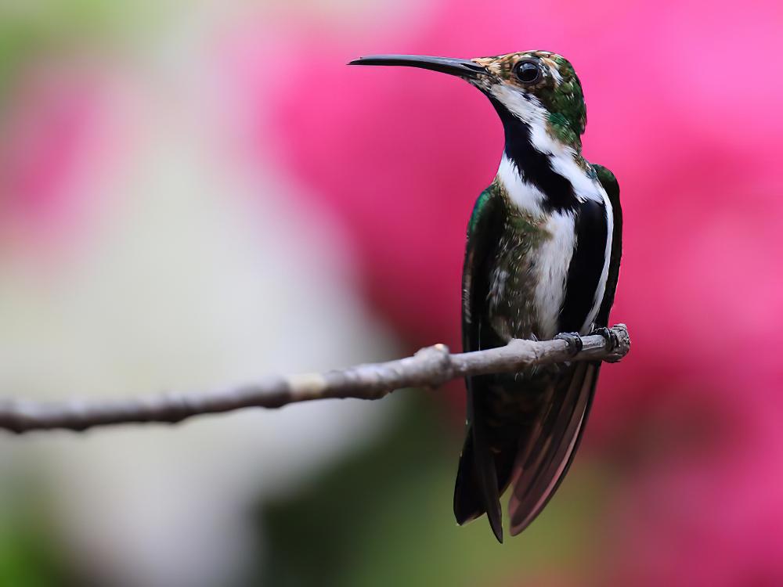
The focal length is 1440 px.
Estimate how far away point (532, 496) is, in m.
0.266
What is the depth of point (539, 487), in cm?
26.6
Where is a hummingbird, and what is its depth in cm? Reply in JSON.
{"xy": [530, 282], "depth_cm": 26.9}
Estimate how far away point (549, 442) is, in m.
0.277
